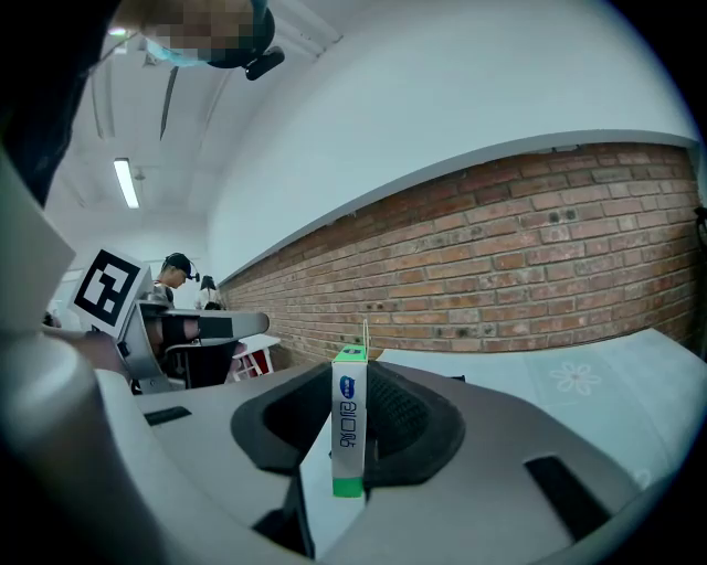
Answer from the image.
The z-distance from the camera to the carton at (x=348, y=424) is 9.4 cm.
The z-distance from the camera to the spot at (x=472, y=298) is 52.4 cm.
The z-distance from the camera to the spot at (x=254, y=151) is 115.7 cm.
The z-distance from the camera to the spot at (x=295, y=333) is 120.6 cm.
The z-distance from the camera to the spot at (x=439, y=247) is 57.9 cm.
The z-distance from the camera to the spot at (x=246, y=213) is 127.2 cm.
